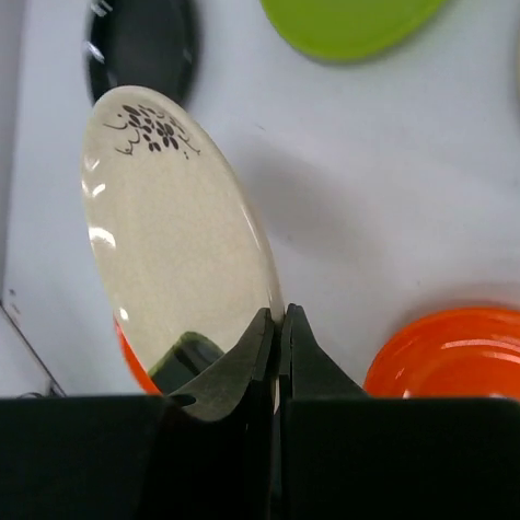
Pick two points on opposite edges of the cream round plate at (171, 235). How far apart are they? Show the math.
Actual size ≈ 10.8 cm
Edge pixels: (124, 86), (213, 342)
Size in pixels = √((213 - 124)² + (342 - 86)²) = 271 px
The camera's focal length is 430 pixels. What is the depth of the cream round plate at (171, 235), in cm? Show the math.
Distance from the camera = focal length · actual size / size in pixels = 430 · 10.8 / 271 = 17.1 cm
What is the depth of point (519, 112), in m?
0.207
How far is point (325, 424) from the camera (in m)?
0.032
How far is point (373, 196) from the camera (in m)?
0.258
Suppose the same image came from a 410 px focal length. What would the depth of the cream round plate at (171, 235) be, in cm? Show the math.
Distance from the camera = focal length · actual size / size in pixels = 410 · 10.8 / 271 = 16.3 cm
